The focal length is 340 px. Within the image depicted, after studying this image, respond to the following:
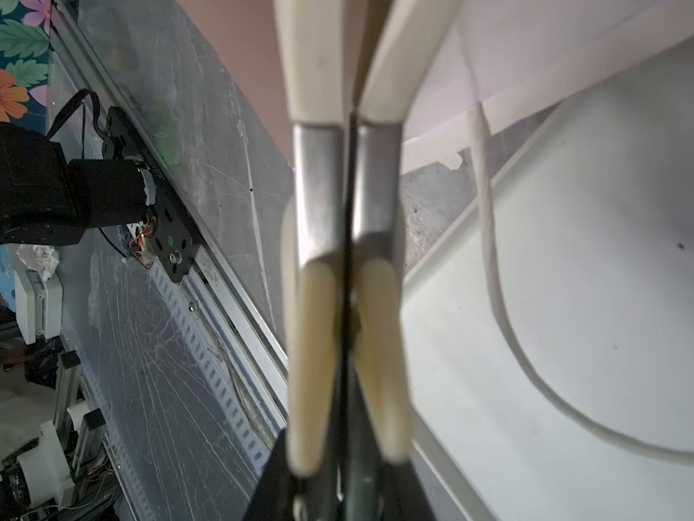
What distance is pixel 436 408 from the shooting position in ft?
0.682

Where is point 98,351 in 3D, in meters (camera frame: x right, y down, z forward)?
(-0.424, 0.144, 0.575)

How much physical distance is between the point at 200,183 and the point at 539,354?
0.972 feet

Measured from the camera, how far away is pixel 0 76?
1.553 ft

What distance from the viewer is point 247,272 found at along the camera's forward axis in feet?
0.983

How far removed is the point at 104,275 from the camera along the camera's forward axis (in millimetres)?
495

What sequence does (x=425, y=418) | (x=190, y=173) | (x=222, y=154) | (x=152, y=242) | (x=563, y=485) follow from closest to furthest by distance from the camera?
1. (x=563, y=485)
2. (x=425, y=418)
3. (x=222, y=154)
4. (x=190, y=173)
5. (x=152, y=242)

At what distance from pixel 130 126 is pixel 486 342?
409mm

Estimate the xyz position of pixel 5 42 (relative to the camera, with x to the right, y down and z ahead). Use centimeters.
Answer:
(-47.7, -28.5, 45.2)

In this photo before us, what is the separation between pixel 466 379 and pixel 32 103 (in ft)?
2.350

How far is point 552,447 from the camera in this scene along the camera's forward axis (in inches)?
6.85

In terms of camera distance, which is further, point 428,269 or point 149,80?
point 149,80

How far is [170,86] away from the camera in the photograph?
0.319m

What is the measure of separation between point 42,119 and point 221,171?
1.600 feet

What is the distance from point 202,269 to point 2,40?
457 mm

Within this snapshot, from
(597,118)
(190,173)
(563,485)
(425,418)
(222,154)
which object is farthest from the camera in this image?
(190,173)

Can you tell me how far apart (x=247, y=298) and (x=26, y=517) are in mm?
920

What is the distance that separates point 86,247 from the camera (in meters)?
0.521

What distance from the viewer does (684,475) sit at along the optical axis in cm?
14.5

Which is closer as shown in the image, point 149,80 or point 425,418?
point 425,418

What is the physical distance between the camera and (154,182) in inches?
13.66

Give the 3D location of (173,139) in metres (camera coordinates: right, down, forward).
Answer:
(-0.173, -0.113, 0.333)

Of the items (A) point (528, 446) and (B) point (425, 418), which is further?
(B) point (425, 418)
